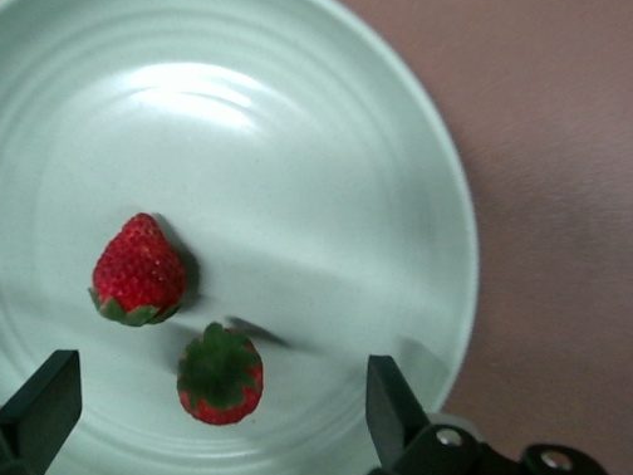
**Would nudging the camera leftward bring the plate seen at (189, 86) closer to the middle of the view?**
yes

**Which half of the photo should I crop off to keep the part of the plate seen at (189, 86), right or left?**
right

